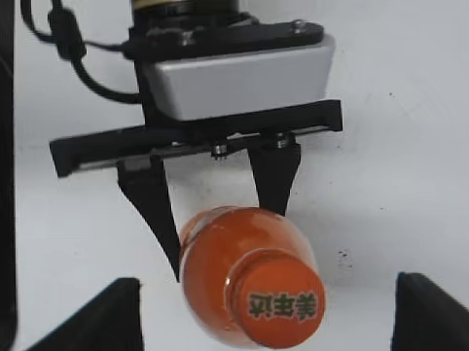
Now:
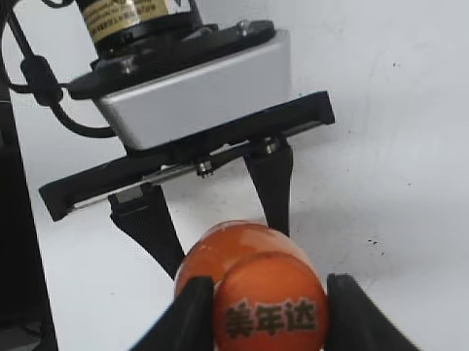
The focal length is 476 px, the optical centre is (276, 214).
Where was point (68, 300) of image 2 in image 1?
[34, 259]
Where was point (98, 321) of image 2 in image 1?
[61, 285]
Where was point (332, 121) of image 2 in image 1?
[339, 128]
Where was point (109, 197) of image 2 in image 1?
[117, 163]
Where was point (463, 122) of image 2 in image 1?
[440, 158]
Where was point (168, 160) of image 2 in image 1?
[182, 138]
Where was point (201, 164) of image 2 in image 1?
[217, 147]
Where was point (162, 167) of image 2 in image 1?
[173, 143]
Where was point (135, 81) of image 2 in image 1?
[191, 54]
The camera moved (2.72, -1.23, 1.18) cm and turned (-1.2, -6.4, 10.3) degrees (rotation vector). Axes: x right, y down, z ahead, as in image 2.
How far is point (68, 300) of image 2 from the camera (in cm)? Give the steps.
Same point in image 1: (34, 259)
Lens distortion: small
With the camera's turn undone = (34, 259) rotated by (1.2, 6.4, -10.3) degrees = (108, 283)
Parallax in x = 108 − 68 = 40 px
Pixels from centre = 108 − 276 = -168 px
Depth = (focal length × move right − pixels from centre × move ahead) ÷ parallax = (476 × 2.72 − (-168) × 1.18) ÷ 40 = (1294.72 − (-198.24)) ÷ 40 = 1492.96 ÷ 40 = 37.3 cm
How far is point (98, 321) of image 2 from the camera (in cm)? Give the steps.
Same point in image 1: (61, 285)
Lens distortion: small
With the camera's turn undone = (61, 285) rotated by (1.2, 6.4, -10.3) degrees = (137, 303)
Parallax in x = 137 − 98 = 39 px
Pixels from centre = 137 − 276 = -139 px
Depth = (focal length × move right − pixels from centre × move ahead) ÷ parallax = (476 × 2.72 − (-139) × 1.18) ÷ 39 = (1294.72 − (-164.02)) ÷ 39 = 1458.74 ÷ 39 = 37.4 cm
